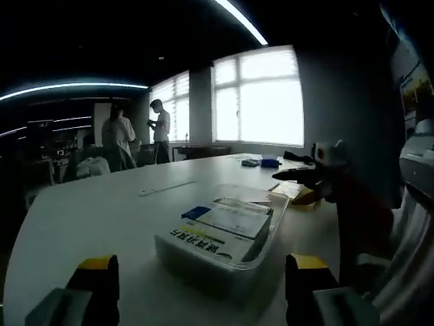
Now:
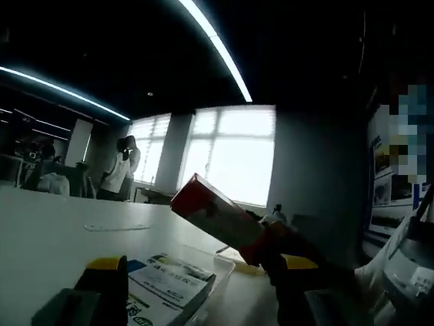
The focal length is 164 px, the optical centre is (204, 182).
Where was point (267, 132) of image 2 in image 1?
[290, 71]
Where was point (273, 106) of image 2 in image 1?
[290, 46]
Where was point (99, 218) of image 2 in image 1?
[147, 183]
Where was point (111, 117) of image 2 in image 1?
[129, 90]
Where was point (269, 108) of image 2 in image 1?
[287, 48]
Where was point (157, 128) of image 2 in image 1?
[178, 87]
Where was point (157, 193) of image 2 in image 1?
[194, 149]
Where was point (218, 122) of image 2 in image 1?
[239, 69]
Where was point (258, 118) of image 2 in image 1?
[278, 59]
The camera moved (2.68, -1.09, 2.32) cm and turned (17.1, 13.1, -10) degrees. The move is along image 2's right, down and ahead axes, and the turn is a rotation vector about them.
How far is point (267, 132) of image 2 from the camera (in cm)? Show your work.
In image 1: (290, 71)
Lens distortion: too large to triangulate
Estimated depth ≈ 260.5 cm
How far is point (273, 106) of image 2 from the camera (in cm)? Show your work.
In image 1: (290, 46)
Lens distortion: too large to triangulate
Estimated depth ≈ 259.0 cm
